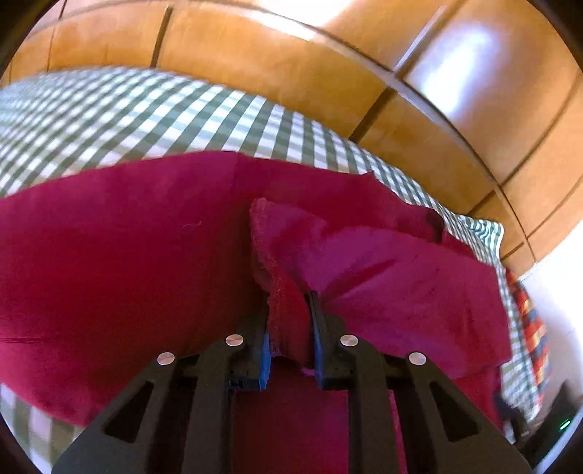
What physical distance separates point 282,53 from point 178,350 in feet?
1.23

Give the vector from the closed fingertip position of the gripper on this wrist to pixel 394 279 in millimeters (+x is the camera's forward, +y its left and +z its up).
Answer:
(15, -72, 10)

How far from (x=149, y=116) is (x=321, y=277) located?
21.3cm

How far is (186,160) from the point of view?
0.13 meters

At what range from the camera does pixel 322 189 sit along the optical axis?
6.96 inches

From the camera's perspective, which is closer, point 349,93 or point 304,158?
point 304,158

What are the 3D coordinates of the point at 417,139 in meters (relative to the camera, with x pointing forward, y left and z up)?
(0.345, -0.236, 0.197)

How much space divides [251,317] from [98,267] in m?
0.08

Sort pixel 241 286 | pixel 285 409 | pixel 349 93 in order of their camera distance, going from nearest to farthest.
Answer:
1. pixel 285 409
2. pixel 241 286
3. pixel 349 93

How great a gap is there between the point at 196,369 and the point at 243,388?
0.02 meters

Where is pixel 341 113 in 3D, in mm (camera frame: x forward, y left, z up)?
(328, -84, 220)

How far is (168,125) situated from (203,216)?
12.4 centimetres

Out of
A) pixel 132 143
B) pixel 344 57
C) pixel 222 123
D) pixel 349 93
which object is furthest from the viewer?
pixel 349 93

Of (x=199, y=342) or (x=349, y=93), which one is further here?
(x=349, y=93)

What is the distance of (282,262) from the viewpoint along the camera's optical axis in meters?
0.12

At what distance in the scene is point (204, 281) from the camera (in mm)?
102

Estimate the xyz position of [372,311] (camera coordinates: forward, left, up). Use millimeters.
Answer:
(131, -50, -42)

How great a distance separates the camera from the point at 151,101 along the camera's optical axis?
172 mm

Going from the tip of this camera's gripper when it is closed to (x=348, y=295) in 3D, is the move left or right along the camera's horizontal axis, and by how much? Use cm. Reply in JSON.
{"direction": "right", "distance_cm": 3.3}

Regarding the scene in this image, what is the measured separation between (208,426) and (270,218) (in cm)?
10.8

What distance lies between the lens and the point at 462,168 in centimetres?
37.2

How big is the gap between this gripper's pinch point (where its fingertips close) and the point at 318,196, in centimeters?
8.4

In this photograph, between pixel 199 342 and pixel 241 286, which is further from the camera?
pixel 241 286

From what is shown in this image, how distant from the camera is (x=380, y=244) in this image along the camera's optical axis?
5.91 inches

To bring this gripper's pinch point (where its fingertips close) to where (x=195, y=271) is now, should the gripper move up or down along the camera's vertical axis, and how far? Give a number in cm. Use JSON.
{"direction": "up", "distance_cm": 2.2}

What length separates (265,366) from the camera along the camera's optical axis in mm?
69

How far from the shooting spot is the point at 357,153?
0.29 metres
